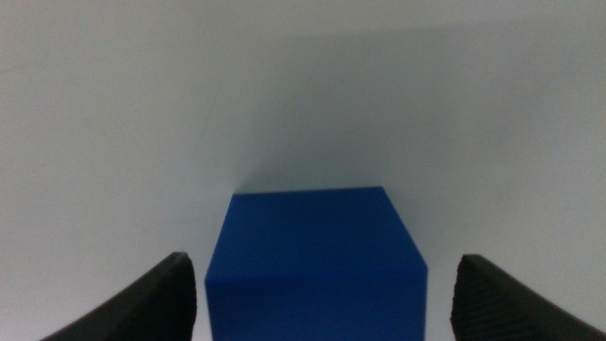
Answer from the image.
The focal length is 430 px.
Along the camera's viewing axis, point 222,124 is 137 millimeters out.
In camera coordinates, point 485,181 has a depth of 145 millimeters.
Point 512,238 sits 152 millimeters from the camera.
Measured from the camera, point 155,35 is 129 millimeters away.
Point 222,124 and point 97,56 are 42 millimeters apart.
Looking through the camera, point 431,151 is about 141 millimeters away.
